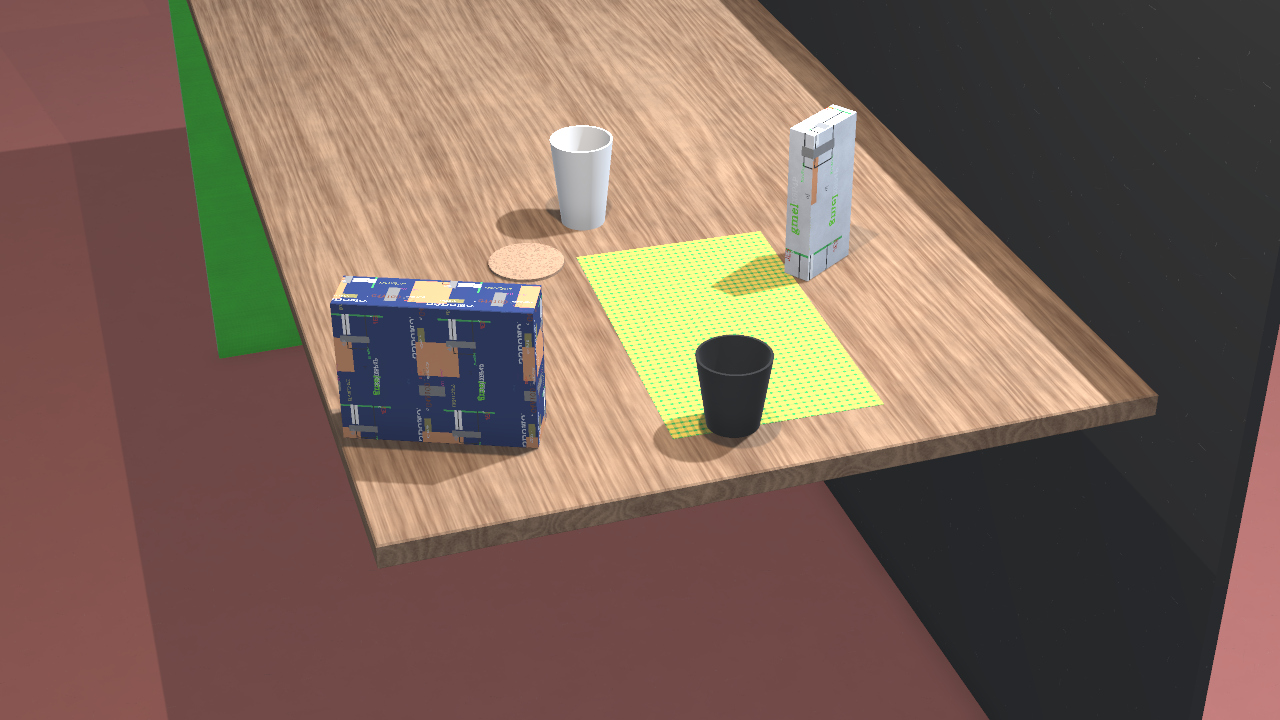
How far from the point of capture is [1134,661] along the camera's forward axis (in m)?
2.52

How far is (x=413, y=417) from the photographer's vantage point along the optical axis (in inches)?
80.29

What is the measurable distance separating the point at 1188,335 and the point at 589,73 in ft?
3.35

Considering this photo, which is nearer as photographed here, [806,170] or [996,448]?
[806,170]

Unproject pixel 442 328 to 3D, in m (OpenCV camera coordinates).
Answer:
(-0.201, -0.032, 1.977)

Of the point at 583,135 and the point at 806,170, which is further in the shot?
the point at 583,135

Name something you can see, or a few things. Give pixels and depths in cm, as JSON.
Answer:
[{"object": "cup", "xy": [582, 174], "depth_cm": 240.6}]

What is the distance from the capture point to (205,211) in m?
3.75

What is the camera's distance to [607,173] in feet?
7.97

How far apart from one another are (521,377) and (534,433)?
7.0 cm

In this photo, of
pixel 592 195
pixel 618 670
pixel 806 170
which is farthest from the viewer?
pixel 618 670

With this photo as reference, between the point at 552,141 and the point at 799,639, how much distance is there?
3.635ft

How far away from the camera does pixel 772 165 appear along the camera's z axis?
261.2 centimetres

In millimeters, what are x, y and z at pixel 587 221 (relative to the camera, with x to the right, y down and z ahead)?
(-66, -175, 2450)

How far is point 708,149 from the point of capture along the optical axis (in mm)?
2655

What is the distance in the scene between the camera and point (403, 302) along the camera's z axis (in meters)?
1.98

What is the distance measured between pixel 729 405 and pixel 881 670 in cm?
120.0

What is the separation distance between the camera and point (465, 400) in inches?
79.57
